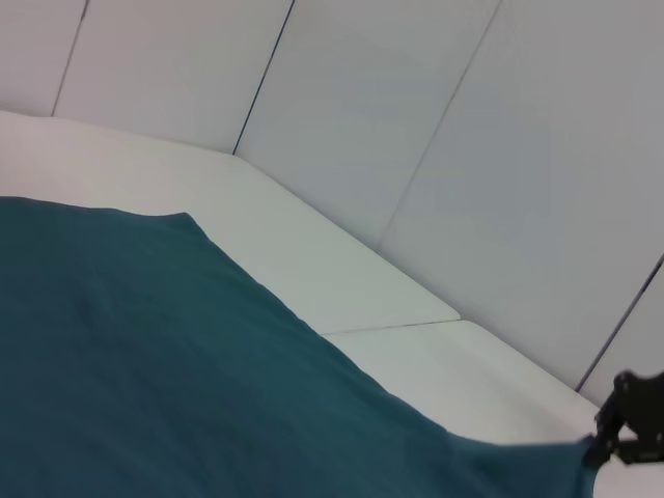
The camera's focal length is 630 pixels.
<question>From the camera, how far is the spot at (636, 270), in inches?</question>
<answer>31.5 in from the camera.</answer>
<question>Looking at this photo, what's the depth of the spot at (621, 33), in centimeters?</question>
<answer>81.3 cm from the camera.</answer>
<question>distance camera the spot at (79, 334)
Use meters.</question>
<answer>It's 0.478 m away.</answer>
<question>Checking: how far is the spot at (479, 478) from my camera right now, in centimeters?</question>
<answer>It's 51.5 cm away.</answer>
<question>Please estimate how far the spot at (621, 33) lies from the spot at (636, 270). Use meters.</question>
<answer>They're about 0.302 m apart.</answer>
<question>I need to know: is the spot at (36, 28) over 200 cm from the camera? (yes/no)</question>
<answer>No</answer>
